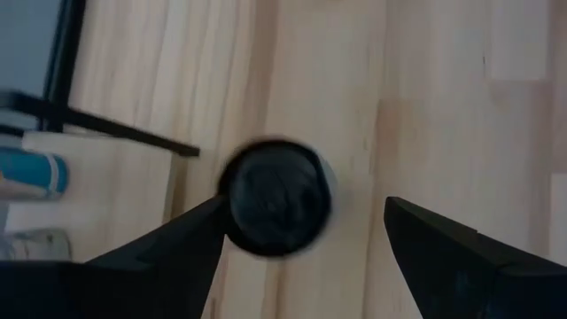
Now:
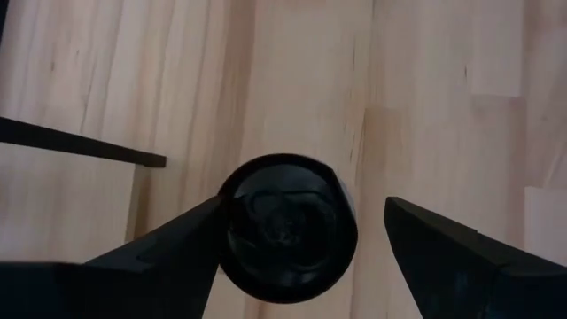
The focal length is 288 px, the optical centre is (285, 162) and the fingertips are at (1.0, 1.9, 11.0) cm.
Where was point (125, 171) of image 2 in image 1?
[164, 158]
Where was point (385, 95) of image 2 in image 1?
[400, 87]
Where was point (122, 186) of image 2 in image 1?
[160, 172]
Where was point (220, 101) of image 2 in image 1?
[246, 99]
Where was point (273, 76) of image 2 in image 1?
[293, 74]
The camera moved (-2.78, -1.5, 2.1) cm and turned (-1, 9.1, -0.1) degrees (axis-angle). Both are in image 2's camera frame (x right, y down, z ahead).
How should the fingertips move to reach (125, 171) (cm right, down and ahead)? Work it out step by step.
Same point in image 1: (164, 158)
Lens distortion: small
Corrected for the turn = (164, 158) rotated by (1, -9.1, 0.1) degrees = (106, 152)
Disparity in x = 106 - 125 = -19 px
Pixels from centre = 106 - 285 = -179 px
Depth = (focal length · move right - pixels from centre · move ahead) / disparity = (288 · (-2.78) - (-179) · 2.1) / (-19) = (-800.64 - (-375.9)) / (-19) = -424.74 / (-19) = 22.4 cm
Right of the camera ≈ -12.6 cm
Down from the camera ≈ 0.7 cm
From the fingertips = (right, down, depth) - fingertips = (-12.6, 0.7, 22.4) - (1.0, 1.9, 11.0) = (-13.6, -1.2, 11.4) cm
Between the fingers? no
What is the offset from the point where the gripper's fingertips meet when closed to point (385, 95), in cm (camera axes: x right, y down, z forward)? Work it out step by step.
Same point in image 1: (400, 87)
Lens distortion: small
Corrected for the turn = (400, 87) rotated by (1, -9.1, 0.1) degrees = (350, 86)
Disparity in x = 350 - 385 = -35 px
Pixels from centre = 350 - 285 = 65 px
Depth = (focal length · move right - pixels from centre · move ahead) / disparity = (288 · (-2.78) - 65 · 2.1) / (-35) = (-800.64 - 136.5) / (-35) = -937.14 / (-35) = 26.8 cm
Right of the camera = (x - centre x) · depth / focal length = (385 - 285) · 26.8 / 288 = 9.3 cm
Down from the camera = (y - centre y) · depth / focal length = (95 - 162) · 26.8 / 288 = -6.2 cm
From the fingertips = (right, down, depth) - fingertips = (9.3, -6.2, 26.8) - (1.0, 1.9, 11.0) = (8.3, -8.1, 15.8) cm
Between the fingers? no
